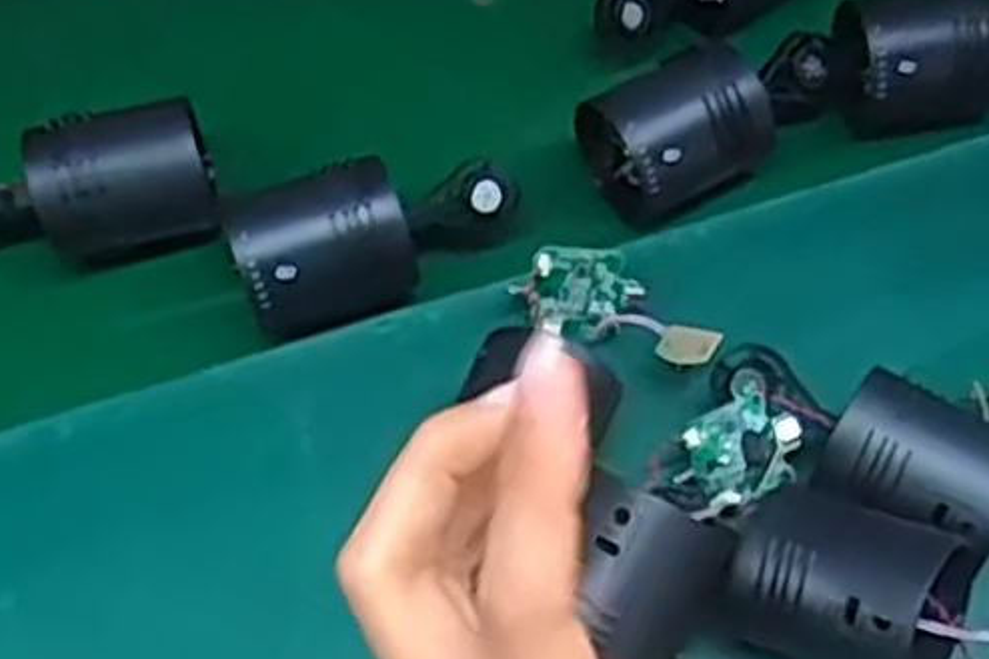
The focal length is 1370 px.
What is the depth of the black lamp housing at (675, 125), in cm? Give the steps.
Opposite edges: (592, 179), (767, 90)
Physical size ≈ 8.1 cm
Apparent size = √((767 − 592)² + (179 − 90)²) = 196 px
Depth = focal length × physical size / apparent size = 1370 × 8.1 / 196 = 56.6 cm
